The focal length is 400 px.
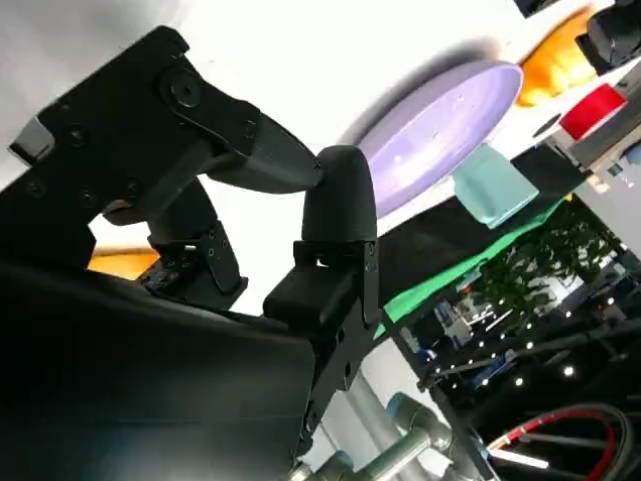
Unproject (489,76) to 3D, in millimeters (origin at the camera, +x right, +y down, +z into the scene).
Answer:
(135, -132, 316)

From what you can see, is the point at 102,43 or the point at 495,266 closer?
the point at 102,43

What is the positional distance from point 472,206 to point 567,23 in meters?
0.228

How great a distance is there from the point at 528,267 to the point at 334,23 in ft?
14.916

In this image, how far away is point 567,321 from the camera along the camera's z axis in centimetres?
457.4

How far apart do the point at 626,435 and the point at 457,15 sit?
191.81 inches

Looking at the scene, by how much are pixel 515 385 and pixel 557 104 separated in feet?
16.732

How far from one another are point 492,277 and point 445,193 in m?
4.050

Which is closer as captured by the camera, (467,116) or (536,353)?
(467,116)

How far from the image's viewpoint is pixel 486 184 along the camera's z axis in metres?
0.510

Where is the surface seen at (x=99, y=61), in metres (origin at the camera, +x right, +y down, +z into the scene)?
(-0.075, -0.061, 0.134)

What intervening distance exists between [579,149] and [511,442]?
13.369 ft

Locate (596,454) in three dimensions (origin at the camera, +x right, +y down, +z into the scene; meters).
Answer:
(2.795, 2.173, 3.947)

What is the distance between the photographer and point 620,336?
4.284 meters

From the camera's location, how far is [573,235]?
3.887 m

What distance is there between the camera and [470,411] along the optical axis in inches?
199.27

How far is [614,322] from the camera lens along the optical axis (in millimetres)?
4323

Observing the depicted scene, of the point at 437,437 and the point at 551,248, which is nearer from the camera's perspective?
the point at 437,437

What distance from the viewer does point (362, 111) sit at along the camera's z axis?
0.264 meters

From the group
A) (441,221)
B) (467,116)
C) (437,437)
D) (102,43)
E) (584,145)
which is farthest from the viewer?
(584,145)

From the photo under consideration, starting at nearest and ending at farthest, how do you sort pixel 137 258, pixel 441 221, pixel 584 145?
pixel 137 258, pixel 441 221, pixel 584 145

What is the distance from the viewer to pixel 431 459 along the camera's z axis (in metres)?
1.656

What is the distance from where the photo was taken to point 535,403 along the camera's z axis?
4.690 m
